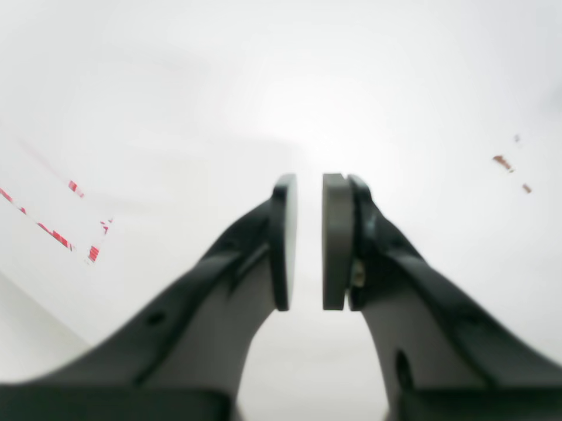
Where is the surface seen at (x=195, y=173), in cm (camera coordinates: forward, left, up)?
(20.8, 5.3, 2.3)

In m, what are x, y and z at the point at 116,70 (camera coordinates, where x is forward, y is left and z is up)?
(0.199, 0.095, 0.082)

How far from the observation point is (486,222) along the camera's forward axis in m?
0.145

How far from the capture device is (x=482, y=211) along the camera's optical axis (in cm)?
14.3

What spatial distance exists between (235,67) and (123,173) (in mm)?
122

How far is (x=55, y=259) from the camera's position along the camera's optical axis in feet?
1.118

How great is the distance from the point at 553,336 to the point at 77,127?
0.322 meters

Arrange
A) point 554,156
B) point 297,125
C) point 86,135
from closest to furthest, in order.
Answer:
point 554,156 → point 297,125 → point 86,135

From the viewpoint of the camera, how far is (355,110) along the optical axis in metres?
0.149

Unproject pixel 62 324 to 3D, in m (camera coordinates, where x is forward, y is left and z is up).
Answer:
(0.409, 0.260, -0.137)

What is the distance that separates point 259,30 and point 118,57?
0.303ft

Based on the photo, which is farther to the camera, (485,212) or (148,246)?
(148,246)

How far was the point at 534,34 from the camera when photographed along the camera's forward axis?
0.352 feet

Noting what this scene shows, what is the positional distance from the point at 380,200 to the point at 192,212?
0.419 feet

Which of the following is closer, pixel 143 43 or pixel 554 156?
pixel 554 156

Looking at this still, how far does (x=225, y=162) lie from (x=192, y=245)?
0.259 feet

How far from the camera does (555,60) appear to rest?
108 mm

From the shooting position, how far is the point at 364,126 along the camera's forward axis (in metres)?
0.150

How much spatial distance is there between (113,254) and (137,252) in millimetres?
32

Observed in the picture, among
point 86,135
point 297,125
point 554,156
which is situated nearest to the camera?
point 554,156

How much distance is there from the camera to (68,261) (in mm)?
331

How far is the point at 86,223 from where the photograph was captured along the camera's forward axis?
287 mm

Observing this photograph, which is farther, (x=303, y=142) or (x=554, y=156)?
(x=303, y=142)
